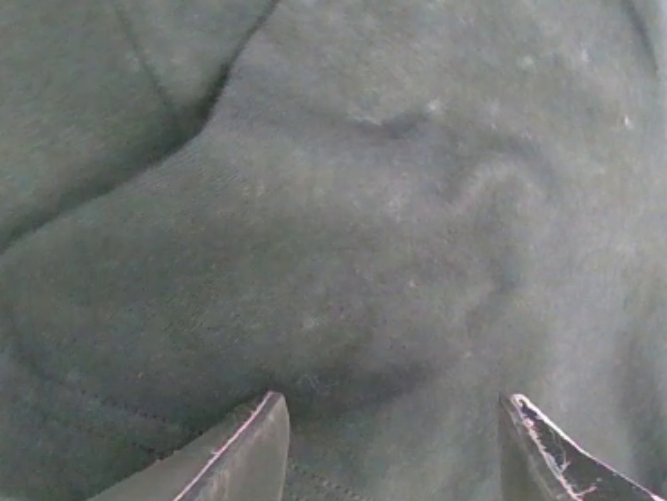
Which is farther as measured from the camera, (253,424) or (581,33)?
(581,33)

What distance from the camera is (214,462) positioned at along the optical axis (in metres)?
0.105

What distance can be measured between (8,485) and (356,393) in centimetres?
6.5

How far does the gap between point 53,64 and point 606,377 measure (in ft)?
0.492

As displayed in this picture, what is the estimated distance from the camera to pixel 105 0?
0.121 m

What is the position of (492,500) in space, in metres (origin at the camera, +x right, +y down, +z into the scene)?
(0.039, 0.062, 0.167)

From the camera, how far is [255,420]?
12.5 cm

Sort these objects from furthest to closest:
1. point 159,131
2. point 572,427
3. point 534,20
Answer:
1. point 572,427
2. point 534,20
3. point 159,131

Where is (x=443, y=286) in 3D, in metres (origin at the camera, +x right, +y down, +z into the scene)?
(0.024, 0.008, 0.149)

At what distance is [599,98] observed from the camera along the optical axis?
0.538 feet

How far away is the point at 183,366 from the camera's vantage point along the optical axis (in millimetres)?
133

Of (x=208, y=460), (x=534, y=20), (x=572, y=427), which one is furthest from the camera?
(x=572, y=427)

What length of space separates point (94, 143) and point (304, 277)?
1.69 inches

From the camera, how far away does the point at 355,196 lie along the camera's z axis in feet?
0.452

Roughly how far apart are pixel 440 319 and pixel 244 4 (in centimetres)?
7.3

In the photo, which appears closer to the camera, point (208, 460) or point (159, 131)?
point (208, 460)

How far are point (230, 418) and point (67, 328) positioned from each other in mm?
31

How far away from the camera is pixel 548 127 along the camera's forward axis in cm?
15.9

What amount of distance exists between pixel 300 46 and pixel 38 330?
6.7 cm

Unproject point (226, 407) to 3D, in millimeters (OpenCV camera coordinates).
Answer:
(-20, 31, 139)

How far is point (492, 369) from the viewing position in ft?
0.530

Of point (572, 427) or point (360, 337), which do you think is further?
point (572, 427)

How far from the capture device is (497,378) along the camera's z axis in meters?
0.163
